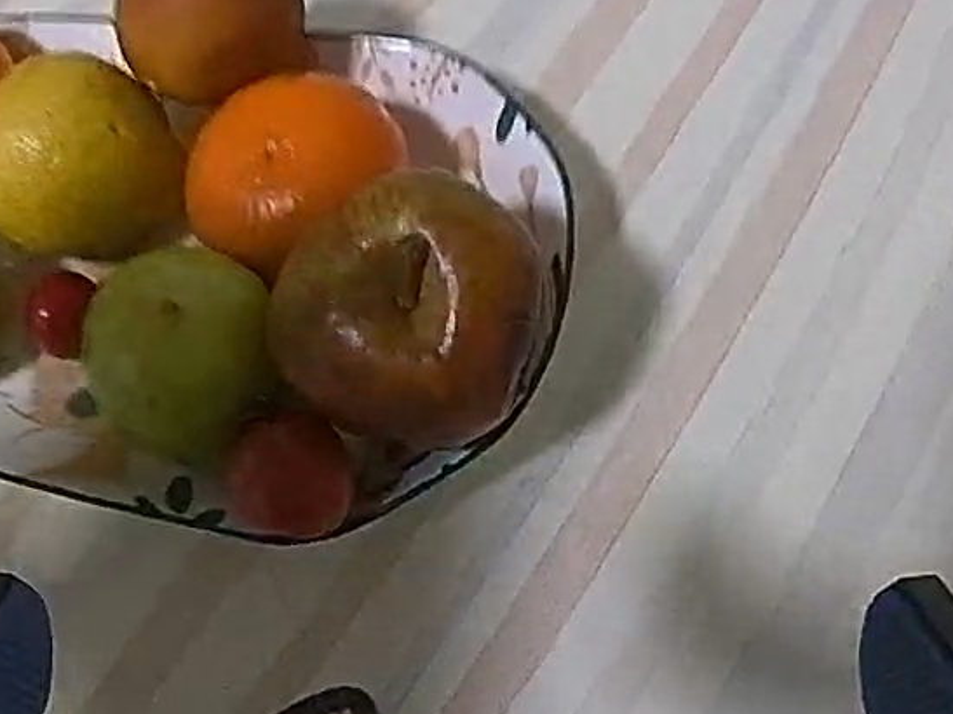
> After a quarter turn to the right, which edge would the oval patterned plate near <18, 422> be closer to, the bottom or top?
top
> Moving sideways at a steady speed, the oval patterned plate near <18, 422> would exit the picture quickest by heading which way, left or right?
left
